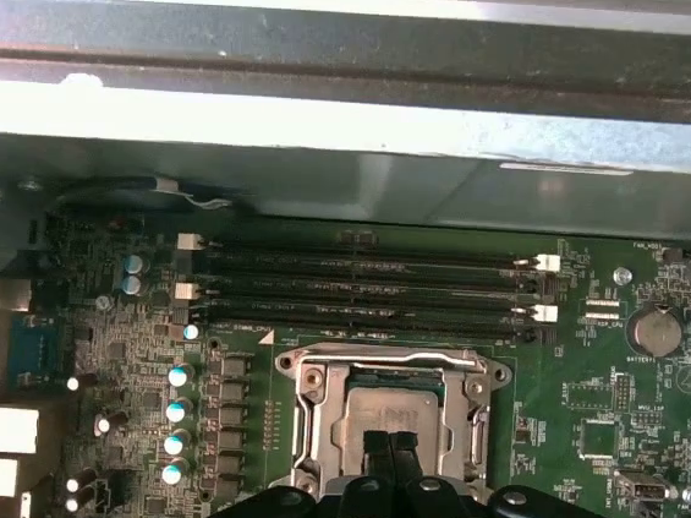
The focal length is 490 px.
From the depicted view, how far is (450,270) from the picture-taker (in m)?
0.211

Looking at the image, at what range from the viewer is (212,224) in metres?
0.215

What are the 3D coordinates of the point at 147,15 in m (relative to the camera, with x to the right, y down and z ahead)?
(-0.026, -0.032, 0.065)

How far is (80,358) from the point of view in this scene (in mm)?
214

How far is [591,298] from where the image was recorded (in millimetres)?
211

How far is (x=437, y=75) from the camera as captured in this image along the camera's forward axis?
0.211 ft

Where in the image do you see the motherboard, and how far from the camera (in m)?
(580, 394), 0.209 m

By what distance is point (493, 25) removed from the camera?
0.064 metres

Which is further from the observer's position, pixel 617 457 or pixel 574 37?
pixel 617 457

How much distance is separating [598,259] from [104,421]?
8.78 inches

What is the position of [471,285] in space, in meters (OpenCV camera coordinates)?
(0.055, 0.012, 0.210)

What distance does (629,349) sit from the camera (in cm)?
21.0

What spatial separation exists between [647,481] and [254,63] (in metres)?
0.226

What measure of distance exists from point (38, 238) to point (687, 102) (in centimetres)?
19.9

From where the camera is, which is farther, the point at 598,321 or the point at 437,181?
the point at 598,321

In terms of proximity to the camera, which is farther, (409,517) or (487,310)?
(487,310)

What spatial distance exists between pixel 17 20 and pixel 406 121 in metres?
0.054

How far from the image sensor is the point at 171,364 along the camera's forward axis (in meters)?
0.214
